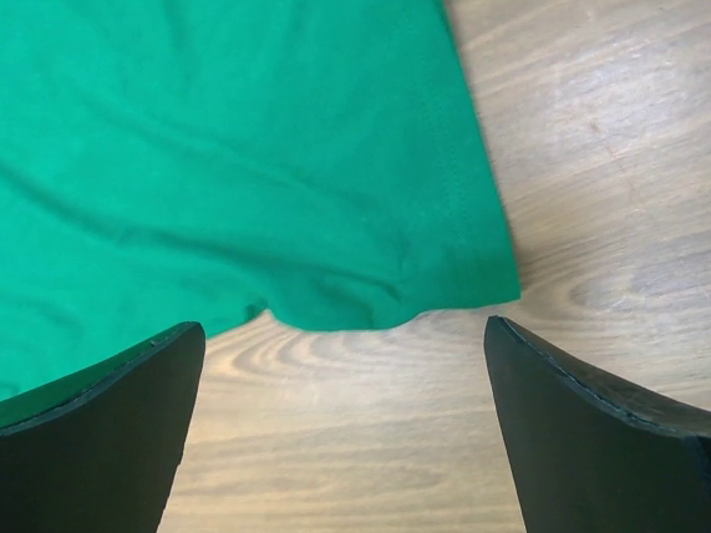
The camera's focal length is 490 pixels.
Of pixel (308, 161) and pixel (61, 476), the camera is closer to pixel (61, 476).
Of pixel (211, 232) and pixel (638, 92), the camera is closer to pixel (638, 92).
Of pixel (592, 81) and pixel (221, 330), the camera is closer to pixel (592, 81).
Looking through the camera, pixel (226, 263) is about twenty-seven centimetres away.
